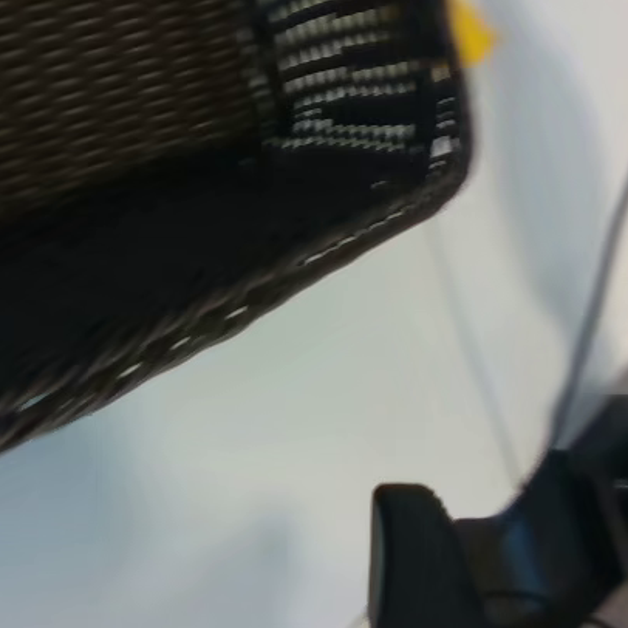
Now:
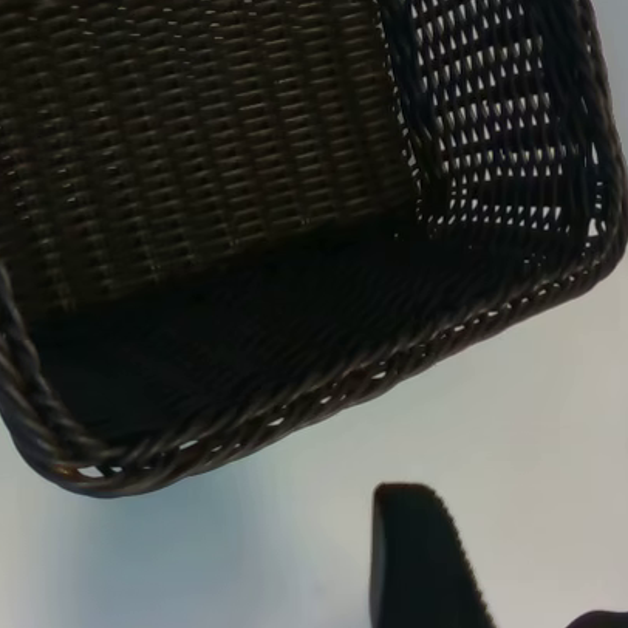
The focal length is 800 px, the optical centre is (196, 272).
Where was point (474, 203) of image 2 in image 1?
[319, 122]
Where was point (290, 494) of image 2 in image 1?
[150, 432]
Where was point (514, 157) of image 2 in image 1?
[357, 72]
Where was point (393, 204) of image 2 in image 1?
[239, 126]
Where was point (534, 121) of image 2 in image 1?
[375, 35]
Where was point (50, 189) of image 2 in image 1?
out of view
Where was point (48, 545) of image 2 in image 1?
out of view
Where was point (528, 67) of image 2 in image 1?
out of view
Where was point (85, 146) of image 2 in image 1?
out of view
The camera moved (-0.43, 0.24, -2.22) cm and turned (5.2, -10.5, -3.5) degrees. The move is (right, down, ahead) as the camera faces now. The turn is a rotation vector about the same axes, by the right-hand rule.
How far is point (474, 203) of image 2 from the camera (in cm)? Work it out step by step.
In image 1: (319, 122)
Lens distortion: small
With the camera's turn undone = (319, 122) rotated by (-5.2, 10.5, 3.5) degrees = (480, 204)
Shift in x = 480 − 474 = 6 px, too small to triangulate
Depth ≈ 39.1 cm
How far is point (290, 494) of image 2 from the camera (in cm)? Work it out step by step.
In image 1: (150, 432)
Lens distortion: small
With the camera's turn undone = (150, 432) rotated by (-5.2, 10.5, 3.5) degrees = (286, 512)
Shift in y = 512 − 494 = 18 px
Pixels from centre = 512 − 272 = 240 px
Depth = (focal length × move down − pixels from centre × move ahead) / shift = (800 × 0.24 − 240 × (-2.22)) / 18 = (192 − (-532.8)) / 18 = 724.8 / 18 = 40.3 cm
